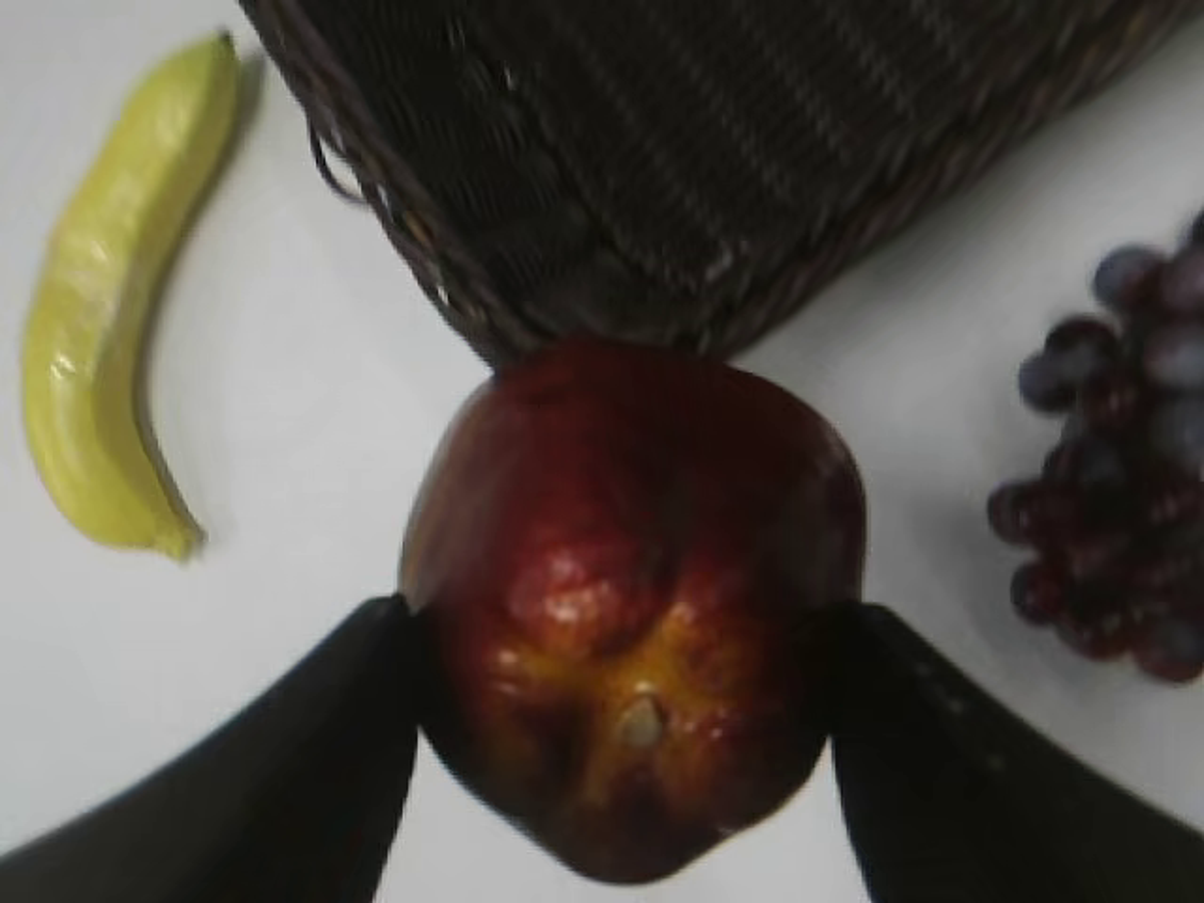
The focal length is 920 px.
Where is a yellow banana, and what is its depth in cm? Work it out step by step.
Location: (113, 339)
Edge pixels: (104, 544), (145, 75)
Span in the image = sqrt((145 - 104)^2 + (544 - 75)^2) = 471 px
Physical span ≈ 16.9 cm
Distance = focal length * physical span / span in the image = 920 * 16.9 / 471 = 33.0 cm
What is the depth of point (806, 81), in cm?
29.3
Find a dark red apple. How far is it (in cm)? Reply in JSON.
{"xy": [631, 593], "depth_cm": 10.5}
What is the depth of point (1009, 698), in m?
0.30
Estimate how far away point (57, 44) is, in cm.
35.4
